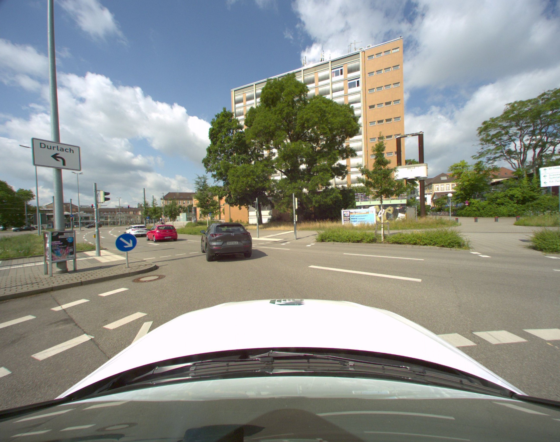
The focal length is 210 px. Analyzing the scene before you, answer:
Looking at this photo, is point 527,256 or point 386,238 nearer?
point 527,256

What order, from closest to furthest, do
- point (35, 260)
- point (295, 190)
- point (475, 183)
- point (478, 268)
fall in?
point (478, 268)
point (35, 260)
point (295, 190)
point (475, 183)

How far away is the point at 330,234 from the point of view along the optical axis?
13.4m

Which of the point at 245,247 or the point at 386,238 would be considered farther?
the point at 386,238

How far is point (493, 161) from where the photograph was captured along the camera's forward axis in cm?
3321

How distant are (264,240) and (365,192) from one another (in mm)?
8221

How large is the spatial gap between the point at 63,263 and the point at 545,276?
15837 mm

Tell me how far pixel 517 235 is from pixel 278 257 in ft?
45.4

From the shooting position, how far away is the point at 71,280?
5422 millimetres

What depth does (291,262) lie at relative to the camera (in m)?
7.37

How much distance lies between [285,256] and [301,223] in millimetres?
16171

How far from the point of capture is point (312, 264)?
7.11 m

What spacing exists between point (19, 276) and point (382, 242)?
14351mm

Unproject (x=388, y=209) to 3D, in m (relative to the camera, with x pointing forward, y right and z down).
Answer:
(21.13, 10.57, -1.05)

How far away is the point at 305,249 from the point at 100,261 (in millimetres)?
8946

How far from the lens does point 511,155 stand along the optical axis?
111 feet

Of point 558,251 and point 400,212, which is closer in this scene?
point 558,251

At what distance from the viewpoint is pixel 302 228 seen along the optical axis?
2334cm

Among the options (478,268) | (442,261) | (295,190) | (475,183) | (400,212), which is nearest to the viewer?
(478,268)

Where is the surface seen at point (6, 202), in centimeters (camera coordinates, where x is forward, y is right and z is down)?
(7699, -10185, -606)

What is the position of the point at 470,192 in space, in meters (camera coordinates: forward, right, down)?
(39.04, 34.83, -5.06)

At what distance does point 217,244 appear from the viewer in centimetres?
756

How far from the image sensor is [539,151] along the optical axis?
29.7 metres
